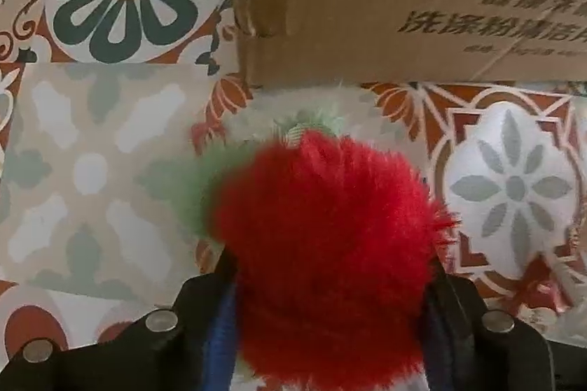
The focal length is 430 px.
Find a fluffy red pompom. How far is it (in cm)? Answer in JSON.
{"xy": [331, 226], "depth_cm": 9.1}
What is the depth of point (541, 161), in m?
0.191
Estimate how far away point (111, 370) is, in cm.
5.9
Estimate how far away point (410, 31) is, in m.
0.140
